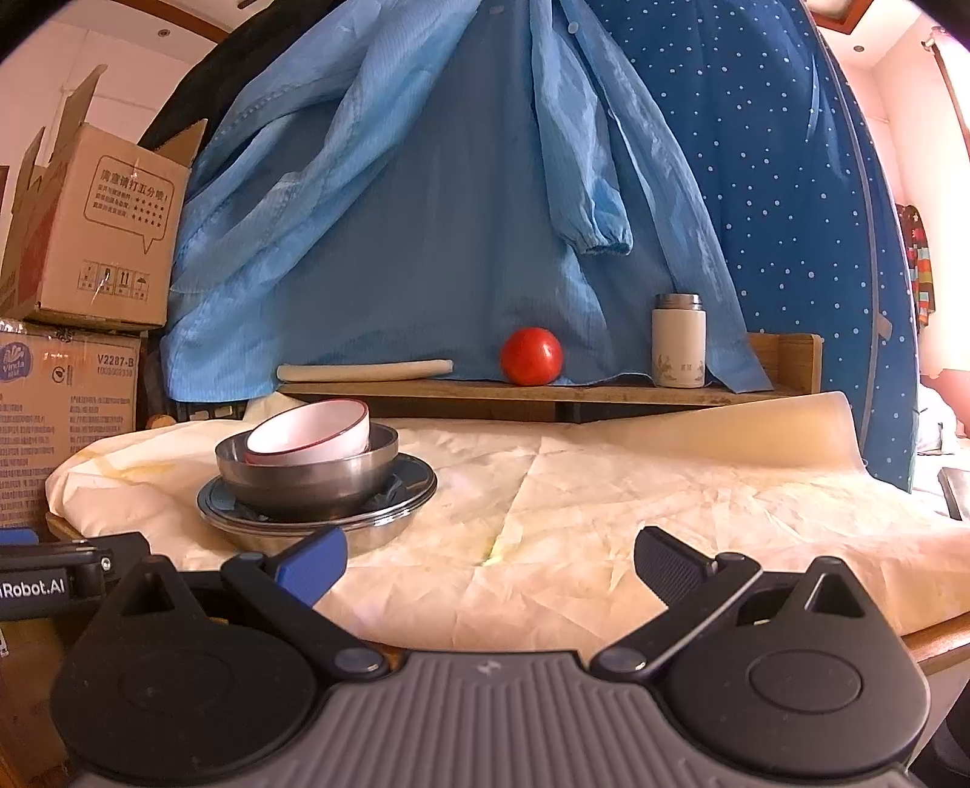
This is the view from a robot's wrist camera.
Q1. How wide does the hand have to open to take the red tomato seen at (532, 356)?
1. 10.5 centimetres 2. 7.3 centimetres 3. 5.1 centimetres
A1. 2.

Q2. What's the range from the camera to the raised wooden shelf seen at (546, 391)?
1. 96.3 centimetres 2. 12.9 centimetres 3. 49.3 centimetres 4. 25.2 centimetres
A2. 3.

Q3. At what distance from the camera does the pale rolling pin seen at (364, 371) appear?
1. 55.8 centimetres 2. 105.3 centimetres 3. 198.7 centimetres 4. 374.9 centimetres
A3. 1.

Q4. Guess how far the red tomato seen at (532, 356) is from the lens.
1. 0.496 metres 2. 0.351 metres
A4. 1.

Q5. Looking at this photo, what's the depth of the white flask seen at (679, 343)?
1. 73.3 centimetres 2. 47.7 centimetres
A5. 2.

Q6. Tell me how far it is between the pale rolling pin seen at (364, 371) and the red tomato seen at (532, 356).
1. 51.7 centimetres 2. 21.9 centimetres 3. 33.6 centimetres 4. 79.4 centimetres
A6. 2.

